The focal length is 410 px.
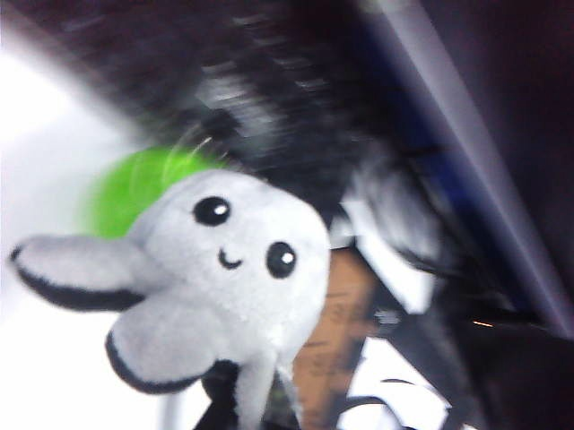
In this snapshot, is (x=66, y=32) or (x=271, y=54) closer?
(x=66, y=32)

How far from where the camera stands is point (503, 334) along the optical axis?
41.0 cm

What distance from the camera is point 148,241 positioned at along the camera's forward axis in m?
0.096

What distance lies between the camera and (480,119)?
250mm

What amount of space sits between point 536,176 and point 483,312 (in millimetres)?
220

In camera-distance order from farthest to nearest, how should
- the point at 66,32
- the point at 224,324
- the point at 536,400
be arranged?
the point at 536,400 > the point at 66,32 > the point at 224,324

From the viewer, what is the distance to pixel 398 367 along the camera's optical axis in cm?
39.3

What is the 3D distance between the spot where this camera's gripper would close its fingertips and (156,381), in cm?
2.5

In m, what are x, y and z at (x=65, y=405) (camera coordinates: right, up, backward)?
(-0.114, -0.097, -0.206)

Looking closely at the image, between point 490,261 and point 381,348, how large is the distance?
0.213 meters

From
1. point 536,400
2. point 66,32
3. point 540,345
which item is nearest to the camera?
point 66,32

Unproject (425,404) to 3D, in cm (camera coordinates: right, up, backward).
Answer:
(13.4, -19.2, -41.2)

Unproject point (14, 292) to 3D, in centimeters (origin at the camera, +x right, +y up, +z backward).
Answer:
(-13.5, -3.8, -19.9)

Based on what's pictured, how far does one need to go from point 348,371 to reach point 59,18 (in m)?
0.281

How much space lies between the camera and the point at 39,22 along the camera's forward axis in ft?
0.650

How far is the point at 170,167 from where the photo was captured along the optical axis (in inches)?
7.73

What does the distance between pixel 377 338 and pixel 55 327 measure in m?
0.267

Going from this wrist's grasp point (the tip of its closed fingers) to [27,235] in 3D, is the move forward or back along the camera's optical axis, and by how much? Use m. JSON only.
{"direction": "forward", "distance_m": 0.111}

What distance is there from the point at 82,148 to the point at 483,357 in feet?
1.432

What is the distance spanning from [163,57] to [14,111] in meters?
0.081

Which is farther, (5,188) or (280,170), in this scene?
(280,170)

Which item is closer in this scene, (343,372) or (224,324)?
(224,324)

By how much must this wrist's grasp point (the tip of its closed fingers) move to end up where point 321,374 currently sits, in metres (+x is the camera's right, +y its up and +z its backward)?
(0.029, -0.074, -0.189)

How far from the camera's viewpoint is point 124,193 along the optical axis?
0.191 metres

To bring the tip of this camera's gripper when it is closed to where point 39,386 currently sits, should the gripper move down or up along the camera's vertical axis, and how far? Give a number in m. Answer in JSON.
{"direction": "down", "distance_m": 0.048}

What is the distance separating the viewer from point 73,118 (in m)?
0.230

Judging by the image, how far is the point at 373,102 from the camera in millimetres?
339
